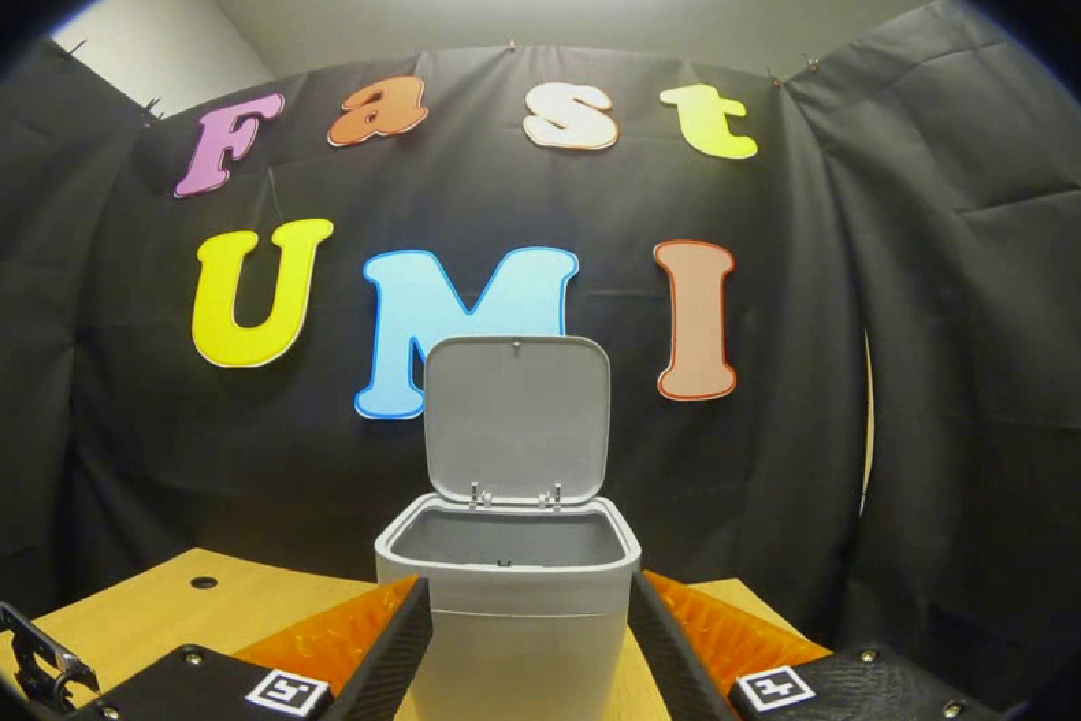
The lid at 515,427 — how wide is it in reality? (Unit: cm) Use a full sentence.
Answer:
The real-world width of the lid at 515,427 is close to 18.8 centimeters.
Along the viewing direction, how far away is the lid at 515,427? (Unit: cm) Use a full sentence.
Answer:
The camera's distance to the lid at 515,427 comes out to 44.1 centimeters.
